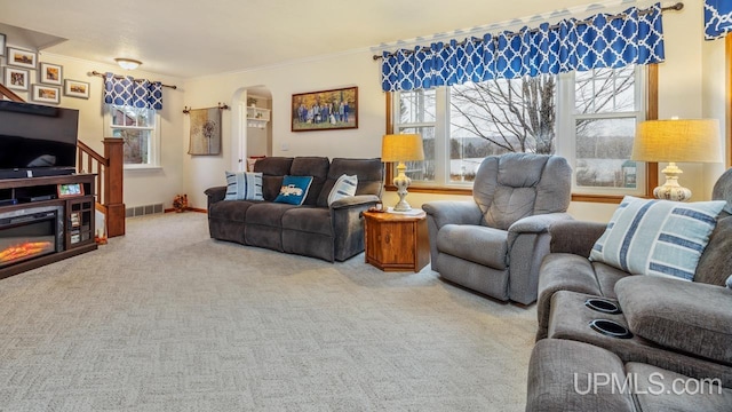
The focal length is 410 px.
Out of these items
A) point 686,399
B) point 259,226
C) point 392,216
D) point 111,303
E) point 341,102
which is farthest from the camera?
point 341,102

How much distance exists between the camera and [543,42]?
144 inches

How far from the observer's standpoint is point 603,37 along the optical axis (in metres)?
3.38

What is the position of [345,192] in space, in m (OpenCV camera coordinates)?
(-0.20, -0.13, 4.13)

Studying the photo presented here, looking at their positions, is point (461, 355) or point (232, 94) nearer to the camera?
point (461, 355)

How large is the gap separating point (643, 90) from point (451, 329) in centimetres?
268

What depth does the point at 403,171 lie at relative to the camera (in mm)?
3895

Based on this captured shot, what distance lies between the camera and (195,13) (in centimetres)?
377

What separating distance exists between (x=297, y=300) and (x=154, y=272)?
1463mm

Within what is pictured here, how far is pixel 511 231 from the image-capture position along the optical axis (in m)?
2.65

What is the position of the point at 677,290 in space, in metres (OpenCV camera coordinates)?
(0.93, 0.25, 1.21)

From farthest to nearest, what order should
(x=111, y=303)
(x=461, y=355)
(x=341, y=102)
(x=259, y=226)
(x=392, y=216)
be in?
1. (x=341, y=102)
2. (x=259, y=226)
3. (x=392, y=216)
4. (x=111, y=303)
5. (x=461, y=355)

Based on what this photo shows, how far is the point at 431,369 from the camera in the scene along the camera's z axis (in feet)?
6.24

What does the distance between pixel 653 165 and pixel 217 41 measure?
4.58 m

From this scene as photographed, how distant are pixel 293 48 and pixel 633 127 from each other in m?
3.73

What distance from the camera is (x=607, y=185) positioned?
11.8ft

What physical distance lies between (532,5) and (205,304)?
11.7 ft

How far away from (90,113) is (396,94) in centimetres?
441

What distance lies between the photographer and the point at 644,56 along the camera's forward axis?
325 centimetres

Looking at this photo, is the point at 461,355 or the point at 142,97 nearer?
the point at 461,355

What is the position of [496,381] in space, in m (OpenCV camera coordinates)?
(0.58, 0.77, 1.79)

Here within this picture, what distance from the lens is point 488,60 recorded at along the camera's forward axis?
3959 mm

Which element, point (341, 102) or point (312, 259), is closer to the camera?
point (312, 259)
